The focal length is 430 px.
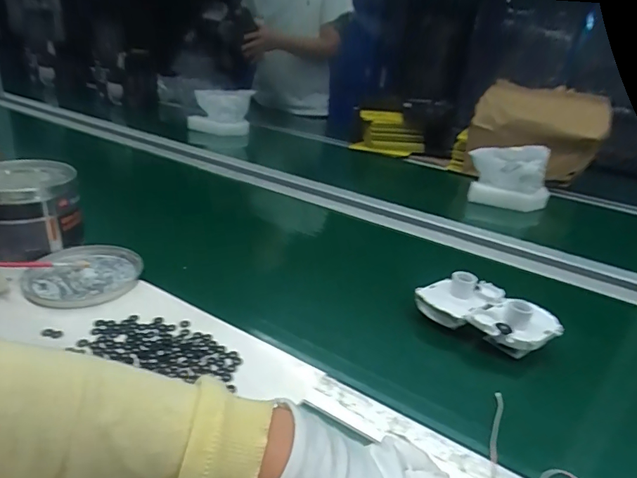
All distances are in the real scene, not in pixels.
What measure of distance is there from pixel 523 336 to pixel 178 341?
14.57 inches

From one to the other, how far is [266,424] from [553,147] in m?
1.02

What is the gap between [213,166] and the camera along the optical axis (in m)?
1.03

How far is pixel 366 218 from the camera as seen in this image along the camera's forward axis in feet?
2.67

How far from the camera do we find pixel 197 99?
1.51 metres

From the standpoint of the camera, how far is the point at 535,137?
1041 mm

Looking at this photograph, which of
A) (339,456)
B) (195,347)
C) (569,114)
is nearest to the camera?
(339,456)

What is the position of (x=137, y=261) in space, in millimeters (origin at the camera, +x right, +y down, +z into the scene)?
(-241, 29, 570)

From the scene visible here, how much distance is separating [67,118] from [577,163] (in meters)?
1.39

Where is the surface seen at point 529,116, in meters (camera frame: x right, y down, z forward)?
(0.524, -0.305, 1.067)

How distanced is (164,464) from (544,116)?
1.14 m

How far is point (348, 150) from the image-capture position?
4.675 feet

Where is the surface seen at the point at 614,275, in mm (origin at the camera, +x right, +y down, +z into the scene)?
(481, 59, 697)

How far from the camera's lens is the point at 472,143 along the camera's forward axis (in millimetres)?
1116

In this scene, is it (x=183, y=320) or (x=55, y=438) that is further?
(x=183, y=320)

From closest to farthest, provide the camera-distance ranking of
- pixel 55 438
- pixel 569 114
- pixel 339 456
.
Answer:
pixel 55 438 < pixel 339 456 < pixel 569 114

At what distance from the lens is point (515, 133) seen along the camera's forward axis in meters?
1.06

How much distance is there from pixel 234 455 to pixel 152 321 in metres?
0.28

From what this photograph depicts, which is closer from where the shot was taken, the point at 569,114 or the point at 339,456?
the point at 339,456

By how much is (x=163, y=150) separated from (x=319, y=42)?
3.718ft

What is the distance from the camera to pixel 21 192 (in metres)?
0.51

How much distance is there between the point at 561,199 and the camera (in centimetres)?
102.3
